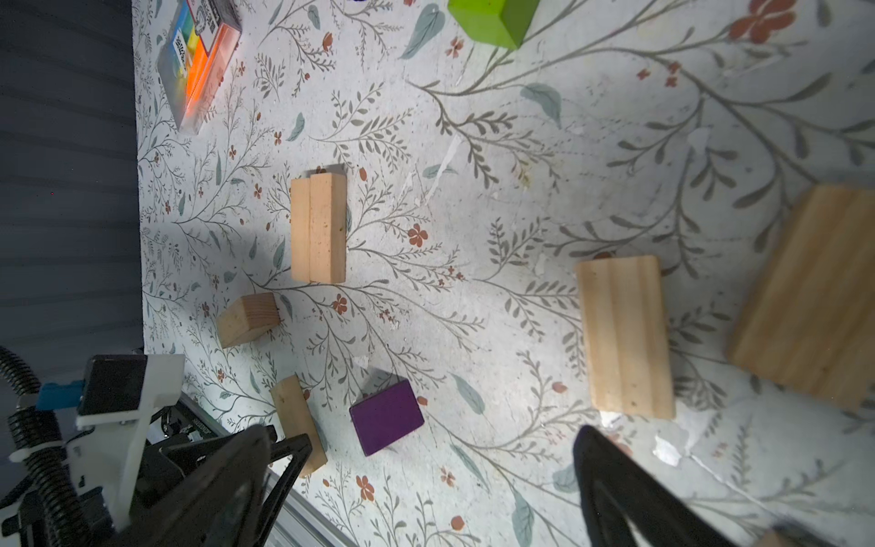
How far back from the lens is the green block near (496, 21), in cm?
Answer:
13.6 cm.
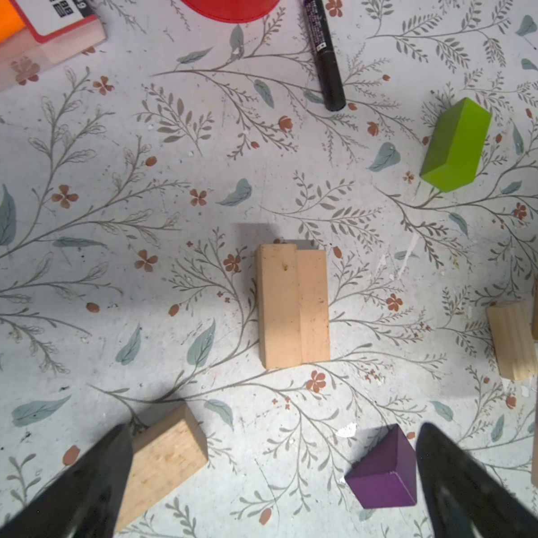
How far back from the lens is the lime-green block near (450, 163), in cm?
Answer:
24.0 cm.
